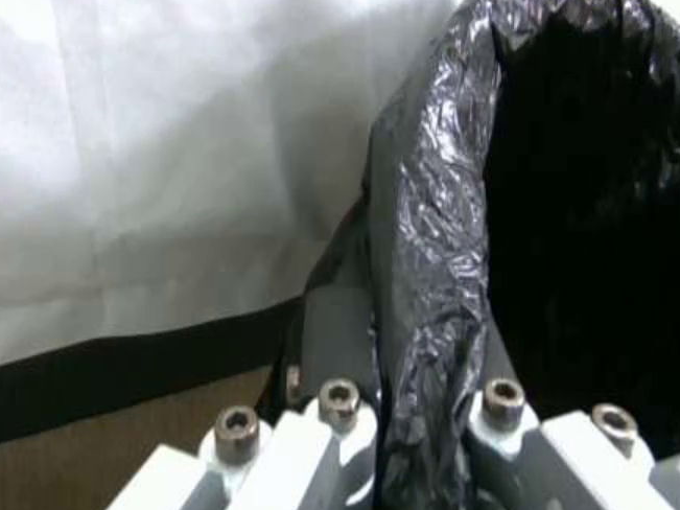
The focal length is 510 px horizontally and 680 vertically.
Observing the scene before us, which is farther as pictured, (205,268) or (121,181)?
(205,268)

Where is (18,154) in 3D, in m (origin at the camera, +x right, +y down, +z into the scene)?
(-0.074, -0.017, 0.117)

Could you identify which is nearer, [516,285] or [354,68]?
[354,68]

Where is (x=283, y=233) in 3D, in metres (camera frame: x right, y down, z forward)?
(-0.020, -0.006, 0.184)

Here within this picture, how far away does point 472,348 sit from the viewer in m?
0.094

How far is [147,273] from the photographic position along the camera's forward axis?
6.70 inches

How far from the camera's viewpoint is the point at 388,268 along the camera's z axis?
10.4cm

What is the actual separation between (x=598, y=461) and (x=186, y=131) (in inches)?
4.15

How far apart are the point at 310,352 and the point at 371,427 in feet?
0.062

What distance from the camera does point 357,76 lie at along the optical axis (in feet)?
0.472

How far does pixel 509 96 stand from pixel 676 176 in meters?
0.085

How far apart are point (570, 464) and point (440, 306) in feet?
0.104

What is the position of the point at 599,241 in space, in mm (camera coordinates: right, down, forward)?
(107, -4, 210)

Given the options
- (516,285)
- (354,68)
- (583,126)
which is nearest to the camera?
(354,68)

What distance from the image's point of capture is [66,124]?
11.9cm

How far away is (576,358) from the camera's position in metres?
0.229

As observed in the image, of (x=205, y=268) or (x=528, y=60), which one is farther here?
(x=205, y=268)

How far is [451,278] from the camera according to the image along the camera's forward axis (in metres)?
0.099

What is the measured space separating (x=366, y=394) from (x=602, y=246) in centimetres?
15.7

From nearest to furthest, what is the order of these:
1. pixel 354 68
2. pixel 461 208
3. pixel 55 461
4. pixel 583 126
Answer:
pixel 461 208, pixel 354 68, pixel 583 126, pixel 55 461

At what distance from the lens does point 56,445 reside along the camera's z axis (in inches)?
17.83

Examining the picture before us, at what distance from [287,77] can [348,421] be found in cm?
7.3

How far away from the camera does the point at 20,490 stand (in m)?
0.426
